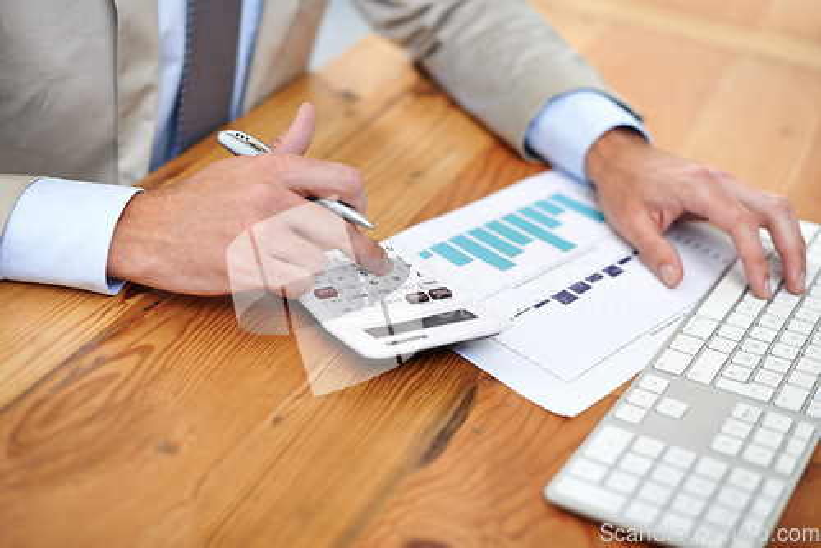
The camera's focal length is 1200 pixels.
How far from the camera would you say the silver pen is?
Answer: 77.8 centimeters.
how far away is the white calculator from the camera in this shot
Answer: 71.3 centimeters.
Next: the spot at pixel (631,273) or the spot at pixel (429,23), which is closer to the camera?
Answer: The spot at pixel (631,273).
